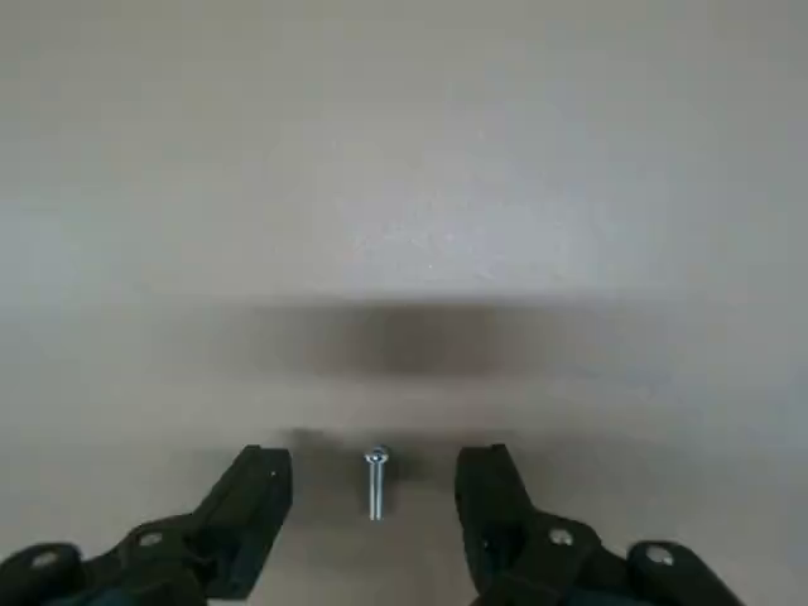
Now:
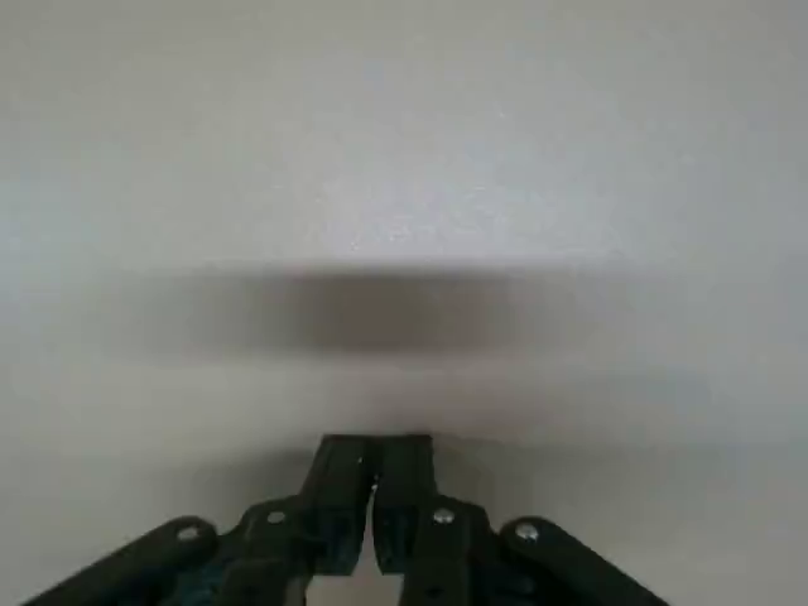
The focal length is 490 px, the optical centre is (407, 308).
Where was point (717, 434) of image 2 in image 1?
[680, 425]
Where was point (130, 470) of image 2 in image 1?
[158, 441]
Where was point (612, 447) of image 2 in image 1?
[583, 434]
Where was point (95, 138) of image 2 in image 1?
[143, 157]
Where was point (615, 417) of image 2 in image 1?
[585, 406]
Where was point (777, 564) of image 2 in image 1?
[739, 550]
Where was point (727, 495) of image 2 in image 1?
[692, 483]
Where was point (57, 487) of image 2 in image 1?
[97, 454]
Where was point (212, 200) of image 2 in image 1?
[237, 209]
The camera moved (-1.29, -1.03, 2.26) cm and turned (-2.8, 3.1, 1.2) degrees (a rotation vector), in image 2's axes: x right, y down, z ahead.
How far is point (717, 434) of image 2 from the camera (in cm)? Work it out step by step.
Match in image 1: (680, 425)
Lens distortion: small
With the camera's turn undone = (680, 425) rotated by (2.8, -3.1, -1.2) degrees = (646, 392)
Shift in x = 646 - 717 = -71 px
Pixels from centre = 646 - 407 = 239 px
Depth = (focal length * move right - pixels from centre * move ahead) / shift = (490 * (-1.29) - 239 * 2.26) / (-71) = (-632.1 - 540.14) / (-71) = -1172.24 / (-71) = 16.5 cm
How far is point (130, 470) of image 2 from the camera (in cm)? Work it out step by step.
Match in image 1: (158, 441)
Lens distortion: small
With the camera's turn undone = (158, 441) rotated by (2.8, -3.1, -1.2) degrees = (130, 425)
Shift in y = 425 - 470 = -45 px
Pixels from centre = 425 - 308 = 117 px
Depth = (focal length * move down - pixels from centre * move ahead) / shift = (490 * (-1.03) - 117 * 2.26) / (-45) = (-504.7 - 264.42) / (-45) = -769.12 / (-45) = 17.1 cm
